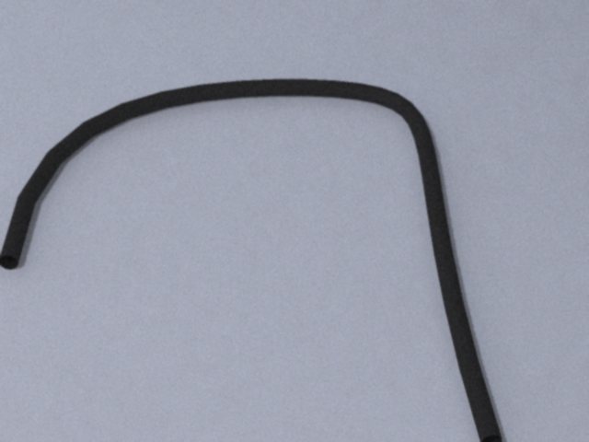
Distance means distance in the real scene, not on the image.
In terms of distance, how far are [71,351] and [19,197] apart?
7.0cm

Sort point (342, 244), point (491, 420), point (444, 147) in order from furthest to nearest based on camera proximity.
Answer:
point (444, 147) → point (342, 244) → point (491, 420)

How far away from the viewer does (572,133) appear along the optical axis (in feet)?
1.85

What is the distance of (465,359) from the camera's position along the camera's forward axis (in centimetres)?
46.9

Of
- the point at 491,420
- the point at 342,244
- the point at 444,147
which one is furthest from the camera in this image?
the point at 444,147

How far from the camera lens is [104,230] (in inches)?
20.39

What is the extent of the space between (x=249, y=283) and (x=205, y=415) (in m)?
0.06

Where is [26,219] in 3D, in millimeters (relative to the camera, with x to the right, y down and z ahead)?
(-89, 0, 513)

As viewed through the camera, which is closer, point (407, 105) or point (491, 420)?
point (491, 420)

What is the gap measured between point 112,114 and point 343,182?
0.287ft

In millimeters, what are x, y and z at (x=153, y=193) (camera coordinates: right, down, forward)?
(-49, -9, 533)

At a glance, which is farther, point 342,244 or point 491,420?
point 342,244

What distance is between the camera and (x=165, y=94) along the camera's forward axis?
0.57m

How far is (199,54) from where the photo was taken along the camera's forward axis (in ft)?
1.96

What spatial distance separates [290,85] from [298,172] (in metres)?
0.04

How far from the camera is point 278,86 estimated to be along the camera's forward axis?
1.879 ft

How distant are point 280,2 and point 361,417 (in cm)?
22.3

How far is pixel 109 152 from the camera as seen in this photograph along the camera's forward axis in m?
0.55

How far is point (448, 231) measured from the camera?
0.52 metres

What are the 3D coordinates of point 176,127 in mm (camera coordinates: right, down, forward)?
(-43, -34, 561)

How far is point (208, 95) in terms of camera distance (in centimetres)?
57.0

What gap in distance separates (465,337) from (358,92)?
131 millimetres

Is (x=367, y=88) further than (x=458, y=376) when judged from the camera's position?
Yes
